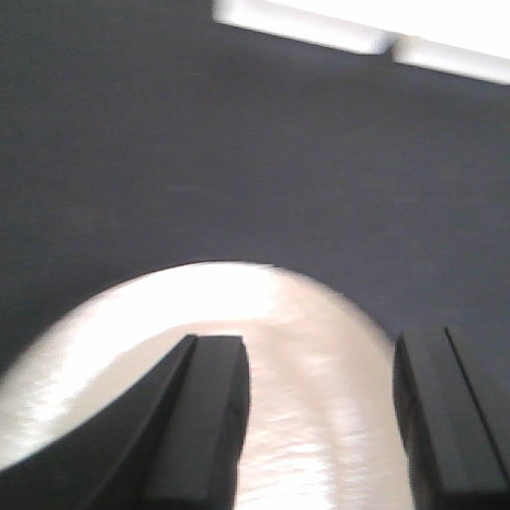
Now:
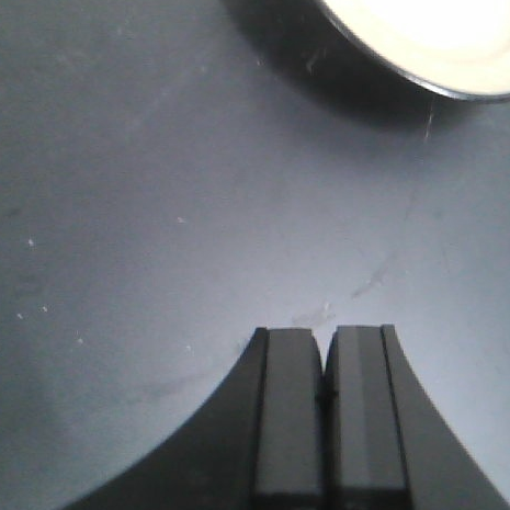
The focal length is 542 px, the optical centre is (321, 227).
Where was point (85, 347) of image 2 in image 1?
out of view
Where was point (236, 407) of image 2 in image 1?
on the gripper
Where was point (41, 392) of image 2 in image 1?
out of view
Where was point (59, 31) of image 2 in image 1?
[235, 245]
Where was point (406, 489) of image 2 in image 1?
on the gripper
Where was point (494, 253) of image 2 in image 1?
out of view
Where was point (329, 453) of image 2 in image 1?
on the gripper
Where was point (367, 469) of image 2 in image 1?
on the gripper
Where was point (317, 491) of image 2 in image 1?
on the gripper
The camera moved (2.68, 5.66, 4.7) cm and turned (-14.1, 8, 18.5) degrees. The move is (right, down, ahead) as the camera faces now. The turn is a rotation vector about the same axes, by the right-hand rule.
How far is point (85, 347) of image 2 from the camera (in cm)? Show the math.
Match in image 1: out of view, so can't triangulate
Depth by eye ≈ 24.6 cm
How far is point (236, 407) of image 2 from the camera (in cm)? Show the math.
Match in image 1: it moves with the camera, so can't triangulate
Depth by eye ≈ 9.0 cm
